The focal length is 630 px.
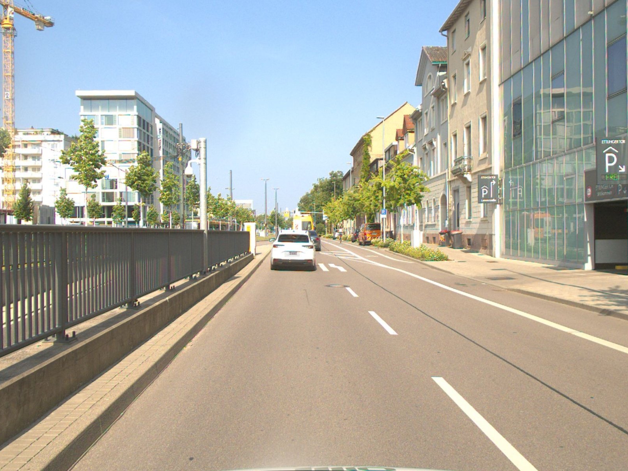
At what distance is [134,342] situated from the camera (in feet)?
24.2

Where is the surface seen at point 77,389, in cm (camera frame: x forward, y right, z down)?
(541, -202, 126)

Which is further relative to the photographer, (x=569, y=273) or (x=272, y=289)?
(x=569, y=273)

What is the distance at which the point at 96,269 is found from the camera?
21.7 feet

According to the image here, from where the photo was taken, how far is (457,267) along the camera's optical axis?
92.9 feet

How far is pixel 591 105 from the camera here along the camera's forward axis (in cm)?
2415

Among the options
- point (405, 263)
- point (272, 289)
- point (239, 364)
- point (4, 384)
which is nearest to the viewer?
point (4, 384)

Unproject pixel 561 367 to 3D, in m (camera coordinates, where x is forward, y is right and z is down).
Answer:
(7.73, 3.02, 1.53)

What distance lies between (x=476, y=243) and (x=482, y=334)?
29.8 metres

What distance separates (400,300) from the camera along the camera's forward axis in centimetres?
1532

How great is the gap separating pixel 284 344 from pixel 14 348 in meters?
4.68

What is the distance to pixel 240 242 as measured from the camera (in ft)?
82.3

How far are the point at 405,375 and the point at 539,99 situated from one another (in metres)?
25.4

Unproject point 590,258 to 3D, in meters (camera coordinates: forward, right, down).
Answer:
(24.91, 10.83, 0.84)

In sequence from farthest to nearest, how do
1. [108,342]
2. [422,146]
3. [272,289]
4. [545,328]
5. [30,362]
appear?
1. [422,146]
2. [272,289]
3. [545,328]
4. [108,342]
5. [30,362]

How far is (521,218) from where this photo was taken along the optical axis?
31.9 m

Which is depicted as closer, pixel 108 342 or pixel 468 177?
pixel 108 342

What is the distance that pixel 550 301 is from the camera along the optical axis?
52.0 feet

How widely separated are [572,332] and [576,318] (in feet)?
6.44

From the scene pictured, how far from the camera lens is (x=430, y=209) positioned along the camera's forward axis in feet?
172

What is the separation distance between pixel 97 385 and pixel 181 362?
70.3 inches

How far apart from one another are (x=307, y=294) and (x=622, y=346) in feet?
27.6

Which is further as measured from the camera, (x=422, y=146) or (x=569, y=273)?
(x=422, y=146)
